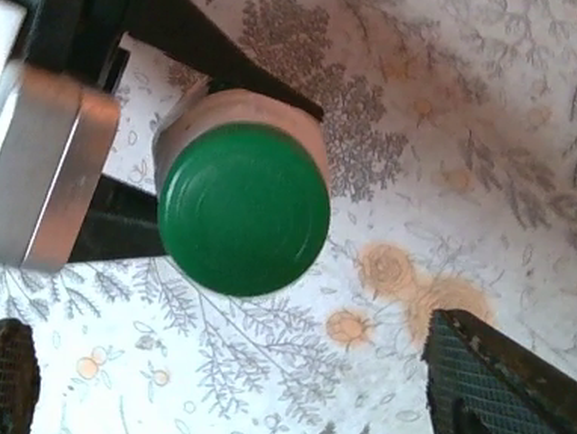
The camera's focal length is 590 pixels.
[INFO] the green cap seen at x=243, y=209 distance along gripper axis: 39 millimetres
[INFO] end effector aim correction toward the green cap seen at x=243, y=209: right by 3 millimetres and up by 1 millimetre
